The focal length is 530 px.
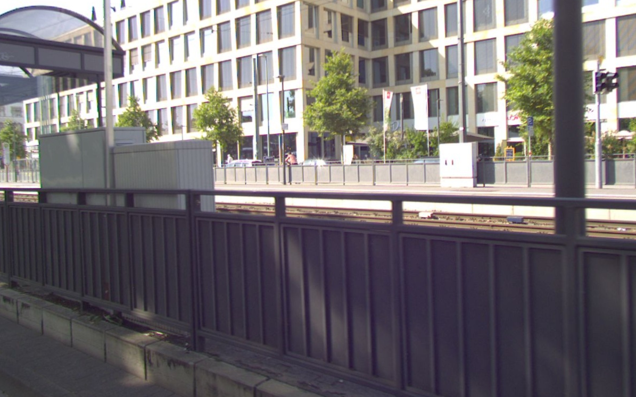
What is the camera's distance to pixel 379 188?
231 cm

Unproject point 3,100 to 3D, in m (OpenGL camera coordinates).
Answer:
(-5.70, 1.73, -9.34)

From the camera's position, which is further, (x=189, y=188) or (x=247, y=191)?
(x=189, y=188)

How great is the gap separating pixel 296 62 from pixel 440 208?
34.1 meters

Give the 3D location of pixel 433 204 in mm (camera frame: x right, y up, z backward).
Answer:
(2990, -143, -13936)

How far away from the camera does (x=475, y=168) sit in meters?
17.4

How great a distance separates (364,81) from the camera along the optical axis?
53659 mm

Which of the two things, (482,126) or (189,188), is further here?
(482,126)

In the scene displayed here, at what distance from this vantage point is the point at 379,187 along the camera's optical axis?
2307 mm

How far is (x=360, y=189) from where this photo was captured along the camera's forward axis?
93.3 inches

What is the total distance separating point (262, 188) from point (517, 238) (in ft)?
25.4

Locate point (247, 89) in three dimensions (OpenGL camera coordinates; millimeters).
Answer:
(-6763, 10165, -50018)

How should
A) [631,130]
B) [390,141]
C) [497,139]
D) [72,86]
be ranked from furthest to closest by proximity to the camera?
[497,139]
[390,141]
[631,130]
[72,86]

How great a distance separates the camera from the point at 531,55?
26.7 m

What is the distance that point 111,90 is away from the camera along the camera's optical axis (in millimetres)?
3838

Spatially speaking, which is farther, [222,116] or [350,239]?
[222,116]

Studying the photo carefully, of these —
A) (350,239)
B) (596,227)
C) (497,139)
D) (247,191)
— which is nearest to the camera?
(247,191)

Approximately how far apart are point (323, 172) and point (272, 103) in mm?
27444

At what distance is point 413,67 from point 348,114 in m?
20.3

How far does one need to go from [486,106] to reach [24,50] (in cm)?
4525

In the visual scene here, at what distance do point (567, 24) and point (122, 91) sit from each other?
3155 millimetres

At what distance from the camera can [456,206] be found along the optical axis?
1353 centimetres

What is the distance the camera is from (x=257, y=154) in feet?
163
